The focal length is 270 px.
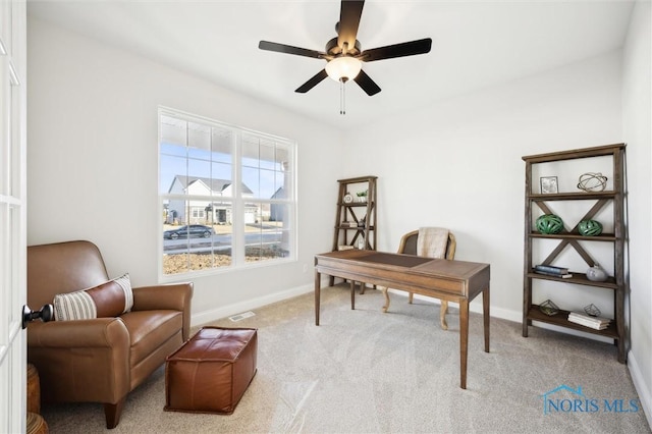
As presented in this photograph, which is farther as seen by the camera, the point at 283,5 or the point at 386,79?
the point at 386,79

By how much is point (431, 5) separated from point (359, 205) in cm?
279

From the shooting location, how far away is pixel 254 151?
11.9 feet

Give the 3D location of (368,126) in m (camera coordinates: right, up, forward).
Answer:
(0.69, 1.47, 4.48)

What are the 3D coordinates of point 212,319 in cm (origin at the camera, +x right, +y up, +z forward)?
(-127, -115, 308)

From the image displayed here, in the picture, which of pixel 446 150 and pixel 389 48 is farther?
pixel 446 150

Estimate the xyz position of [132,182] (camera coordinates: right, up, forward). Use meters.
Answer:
(-1.83, 0.32, 2.60)

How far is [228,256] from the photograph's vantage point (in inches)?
132

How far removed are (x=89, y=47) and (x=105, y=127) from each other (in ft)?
2.20

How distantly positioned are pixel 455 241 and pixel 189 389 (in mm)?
2978

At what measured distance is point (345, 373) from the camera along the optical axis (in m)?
2.09

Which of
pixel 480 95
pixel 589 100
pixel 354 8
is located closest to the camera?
pixel 354 8

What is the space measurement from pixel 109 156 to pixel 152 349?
175 cm

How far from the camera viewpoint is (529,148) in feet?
9.77

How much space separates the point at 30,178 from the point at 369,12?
283 cm

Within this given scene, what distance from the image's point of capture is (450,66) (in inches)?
109

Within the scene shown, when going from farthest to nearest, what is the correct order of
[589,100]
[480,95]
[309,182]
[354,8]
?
[309,182] → [480,95] → [589,100] → [354,8]

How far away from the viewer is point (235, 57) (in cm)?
263

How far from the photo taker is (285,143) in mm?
3986

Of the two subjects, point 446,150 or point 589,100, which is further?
point 446,150

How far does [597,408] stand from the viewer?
1.73 meters

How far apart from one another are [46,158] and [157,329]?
1.63 m

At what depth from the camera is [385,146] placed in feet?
13.9
